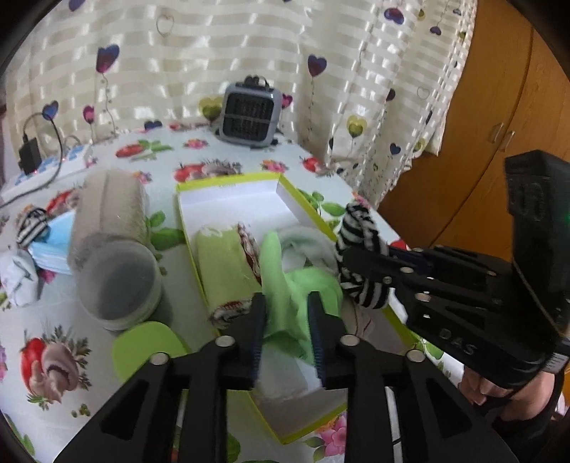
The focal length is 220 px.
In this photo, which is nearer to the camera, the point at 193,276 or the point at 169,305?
the point at 169,305

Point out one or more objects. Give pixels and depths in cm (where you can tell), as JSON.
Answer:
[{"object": "black-and-white striped sock", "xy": [360, 238], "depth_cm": 15.1}, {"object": "light green cloth", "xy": [285, 285]}, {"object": "lime-edged box", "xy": [228, 185], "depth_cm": 27.8}, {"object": "lidded jar", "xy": [110, 245], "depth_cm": 13.1}, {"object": "flower-printed worktop", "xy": [53, 320]}, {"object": "rolled green towel", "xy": [223, 265], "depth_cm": 16.3}]

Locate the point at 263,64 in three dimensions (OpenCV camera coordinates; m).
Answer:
(-0.052, -0.437, 0.407)

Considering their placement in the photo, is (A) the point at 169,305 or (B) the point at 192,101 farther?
(B) the point at 192,101

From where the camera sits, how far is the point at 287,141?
497 millimetres

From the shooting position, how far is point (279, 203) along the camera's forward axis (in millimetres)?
312

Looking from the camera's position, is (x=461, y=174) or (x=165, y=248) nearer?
(x=165, y=248)

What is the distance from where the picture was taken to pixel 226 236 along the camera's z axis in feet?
0.649

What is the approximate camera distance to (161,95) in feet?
1.159

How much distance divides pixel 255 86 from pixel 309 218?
292mm

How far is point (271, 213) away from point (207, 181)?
0.095 meters

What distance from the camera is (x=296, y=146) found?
0.486 metres

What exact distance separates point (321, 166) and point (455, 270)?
1.177 feet

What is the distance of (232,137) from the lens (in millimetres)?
409

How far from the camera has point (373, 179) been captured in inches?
35.07

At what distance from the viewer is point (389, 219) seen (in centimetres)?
97.8

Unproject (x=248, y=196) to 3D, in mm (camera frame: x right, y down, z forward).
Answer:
(-51, -64, 302)

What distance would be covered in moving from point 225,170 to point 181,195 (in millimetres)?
118
